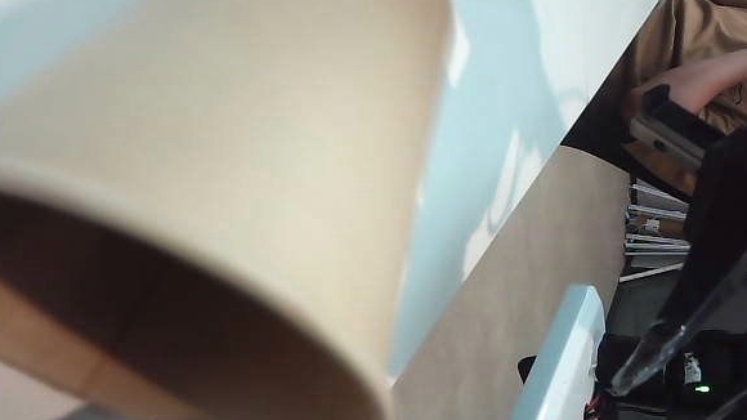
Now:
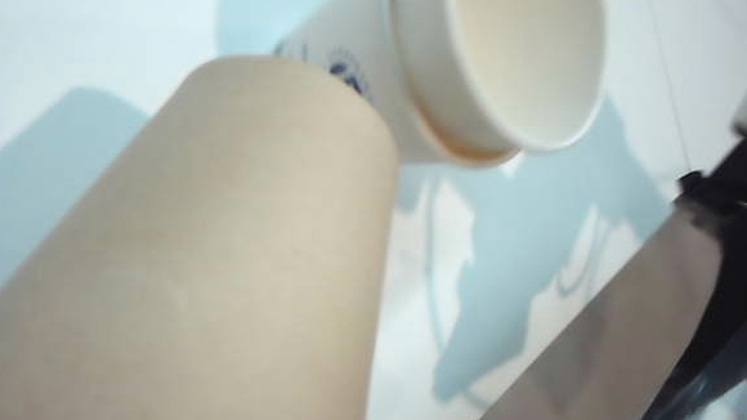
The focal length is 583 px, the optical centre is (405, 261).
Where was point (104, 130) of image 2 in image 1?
out of view
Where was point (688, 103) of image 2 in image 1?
[590, 10]
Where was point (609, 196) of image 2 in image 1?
[538, 91]
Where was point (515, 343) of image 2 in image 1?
[464, 244]
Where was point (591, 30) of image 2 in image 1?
out of view
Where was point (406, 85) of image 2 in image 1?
out of view
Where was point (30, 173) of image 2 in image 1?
out of view
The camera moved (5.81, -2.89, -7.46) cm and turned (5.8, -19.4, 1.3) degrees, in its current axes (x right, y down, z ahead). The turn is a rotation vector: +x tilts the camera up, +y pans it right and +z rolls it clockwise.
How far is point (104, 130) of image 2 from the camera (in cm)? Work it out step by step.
Same point in image 1: out of view, so can't triangulate
Estimated depth ~ 19.0 cm
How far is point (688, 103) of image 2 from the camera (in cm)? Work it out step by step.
Same point in image 1: (590, 10)
Lens distortion: small
Without the rotation = (590, 10) rotated by (-5.8, 19.4, -1.3) degrees = (823, 32)
Parallax in x = 823 - 688 = 135 px
Pixels from centre = 823 - 405 = 418 px
Depth = (focal length * move right - pixels from centre * move ahead) / parallax = (583 * 5.81 - 418 * (-7.46)) / 135 = (3387.23 - (-3118.28)) / 135 = 6505.51 / 135 = 48.2 cm
